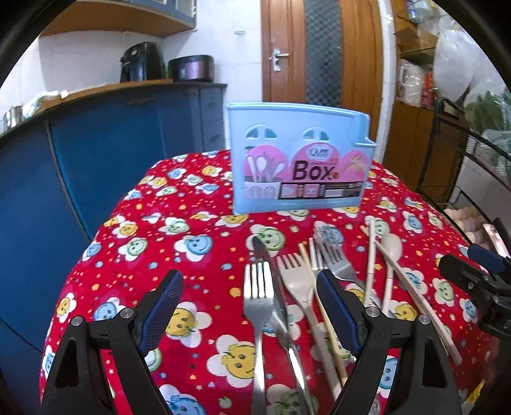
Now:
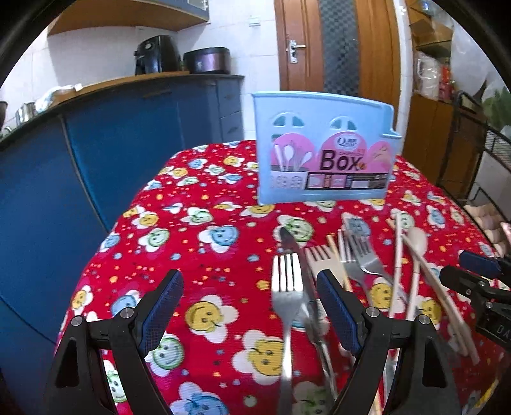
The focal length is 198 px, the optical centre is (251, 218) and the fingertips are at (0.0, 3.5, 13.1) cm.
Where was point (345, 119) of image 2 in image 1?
[318, 130]
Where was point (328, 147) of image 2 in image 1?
[301, 157]
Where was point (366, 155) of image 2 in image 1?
[339, 164]
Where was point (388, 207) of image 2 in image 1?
[362, 214]
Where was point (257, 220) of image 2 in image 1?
[231, 230]
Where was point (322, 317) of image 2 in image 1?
[292, 323]
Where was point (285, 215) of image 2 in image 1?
[258, 224]
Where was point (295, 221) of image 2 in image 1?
[268, 230]
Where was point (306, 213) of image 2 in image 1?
[279, 222]
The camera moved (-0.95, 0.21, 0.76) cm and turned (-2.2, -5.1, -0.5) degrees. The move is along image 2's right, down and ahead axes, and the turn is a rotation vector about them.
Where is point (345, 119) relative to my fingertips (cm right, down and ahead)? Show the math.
Same point in image 1: (318, 130)
Lens distortion: too large to triangulate
Depth ~ 17.3 cm
Right of the camera ~ 10.0 cm
Down from the camera ~ -10.5 cm
From the fingertips = (right, down, depth) - fingertips = (10.0, -10.5, 17.3) - (0.0, 3.5, 13.1) = (10.0, -14.0, 4.2) cm
If I closed now, would that point be between the fingertips? no
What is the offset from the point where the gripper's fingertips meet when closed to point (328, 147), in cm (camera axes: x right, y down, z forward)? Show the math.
Same point in image 1: (301, 157)
Lens distortion: too large to triangulate
Depth ~ 19.2 cm
Right of the camera ~ 8.3 cm
Down from the camera ~ -7.8 cm
From the fingertips = (right, down, depth) - fingertips = (8.3, -7.8, 19.2) - (0.0, 3.5, 13.1) = (8.3, -11.3, 6.1) cm
If I closed now, would that point be between the fingertips? no
